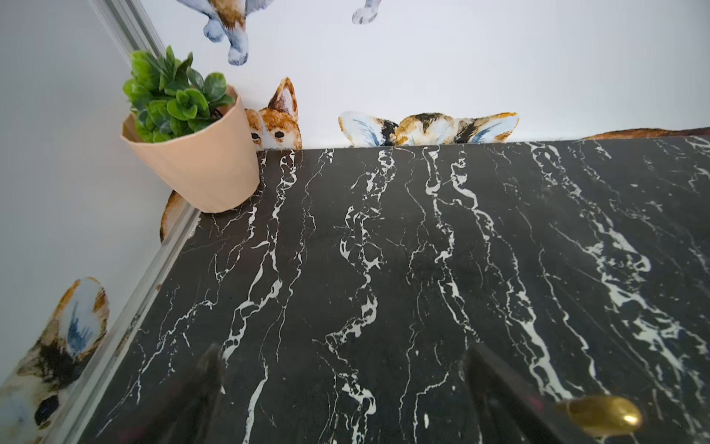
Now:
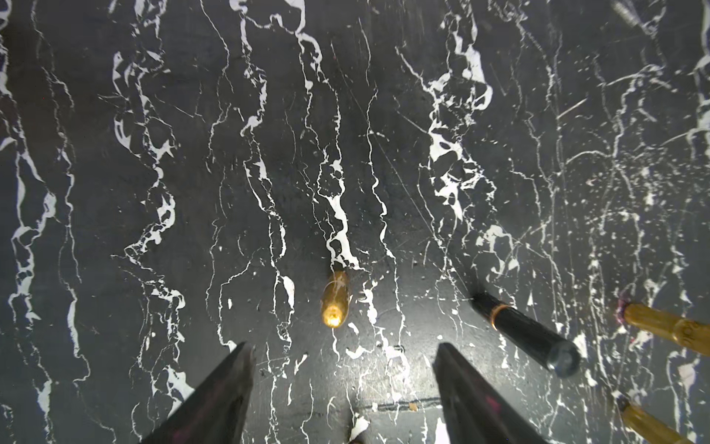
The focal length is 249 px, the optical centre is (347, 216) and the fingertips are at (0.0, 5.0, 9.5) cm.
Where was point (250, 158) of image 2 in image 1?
[443, 279]
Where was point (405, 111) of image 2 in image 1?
[573, 263]
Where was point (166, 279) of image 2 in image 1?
[359, 375]
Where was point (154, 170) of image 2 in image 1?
[364, 276]
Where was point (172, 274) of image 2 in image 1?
[366, 371]
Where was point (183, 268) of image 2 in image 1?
[378, 367]
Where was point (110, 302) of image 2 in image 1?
[298, 390]
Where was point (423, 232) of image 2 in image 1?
[640, 376]
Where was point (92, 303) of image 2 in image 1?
[280, 387]
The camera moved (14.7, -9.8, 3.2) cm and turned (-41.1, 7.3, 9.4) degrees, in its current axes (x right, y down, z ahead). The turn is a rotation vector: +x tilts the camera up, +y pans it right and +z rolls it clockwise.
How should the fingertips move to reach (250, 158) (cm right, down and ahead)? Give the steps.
Same point in image 1: (443, 279)
Lens distortion: small
Corrected for the turn = (443, 279) rotated by (41.1, -7.3, -9.4) degrees = (409, 75)
Disparity in x = 409 - 250 = 159 px
Pixels from centre = 409 - 347 = 62 px
Depth = (focal length × move right - pixels from centre × move ahead) / disparity = (249 × 14.7 - 62 × 3.2) / 159 = (3660.3 - 198.4) / 159 = 3461.9 / 159 = 21.8 cm
Right of the camera ≈ -8.5 cm
Down from the camera ≈ -4.8 cm
From the fingertips = (right, down, depth) - fingertips = (-8.5, -4.8, 21.8) - (0.0, 5.0, 9.5) = (-8.5, -9.8, 12.3) cm
Between the fingers? no
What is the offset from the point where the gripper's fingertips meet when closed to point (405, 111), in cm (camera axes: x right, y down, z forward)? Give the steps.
Same point in image 1: (573, 263)
Lens distortion: small
Corrected for the turn = (573, 263) rotated by (41.1, -7.3, -9.4) degrees = (545, 34)
Disparity in x = 545 - 405 = 140 px
Pixels from centre = 545 - 347 = 198 px
Depth = (focal length × move right - pixels from centre × move ahead) / disparity = (249 × 14.7 - 198 × 3.2) / 140 = (3660.3 - 633.6) / 140 = 3026.7 / 140 = 21.6 cm
Right of the camera ≈ 5.1 cm
Down from the camera ≈ -8.5 cm
From the fingertips = (right, down, depth) - fingertips = (5.1, -8.5, 21.6) - (0.0, 5.0, 9.5) = (5.1, -13.5, 12.1) cm
Between the fingers? no
